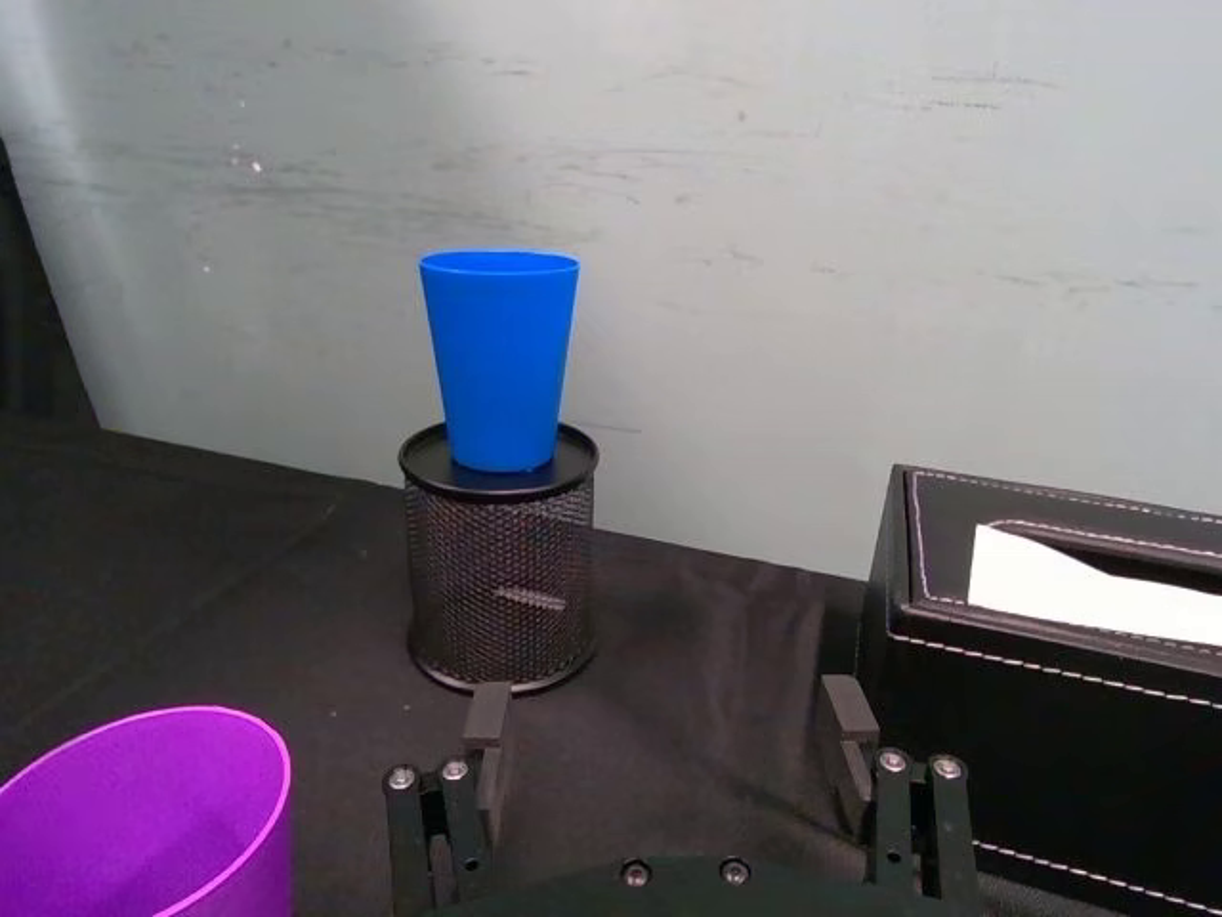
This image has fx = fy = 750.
Q1. Before I pick it up, is the blue cup wider than 100 millimetres? Answer yes or no.
A1. no

Q2. Give the pixel coordinates of the purple cup.
A2. x=144, y=810

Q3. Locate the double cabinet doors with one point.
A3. double cabinet doors not found

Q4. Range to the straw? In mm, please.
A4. no straw in this image

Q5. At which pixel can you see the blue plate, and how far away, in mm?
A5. no blue plate in this image

